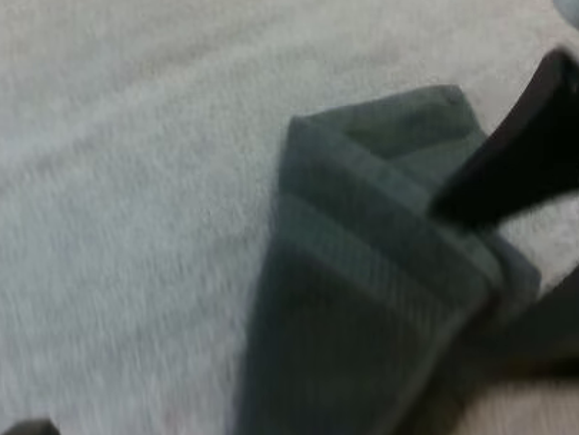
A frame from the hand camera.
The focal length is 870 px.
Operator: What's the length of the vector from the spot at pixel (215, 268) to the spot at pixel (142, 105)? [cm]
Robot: 11.4
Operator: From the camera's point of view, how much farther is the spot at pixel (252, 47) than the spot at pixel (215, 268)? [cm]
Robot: 8.8
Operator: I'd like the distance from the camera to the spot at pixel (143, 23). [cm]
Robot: 54.4
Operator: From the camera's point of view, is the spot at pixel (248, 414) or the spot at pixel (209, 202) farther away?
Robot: spot at pixel (209, 202)
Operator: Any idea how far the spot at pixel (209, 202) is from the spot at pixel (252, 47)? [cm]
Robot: 12.0
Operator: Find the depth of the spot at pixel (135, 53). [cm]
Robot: 53.0
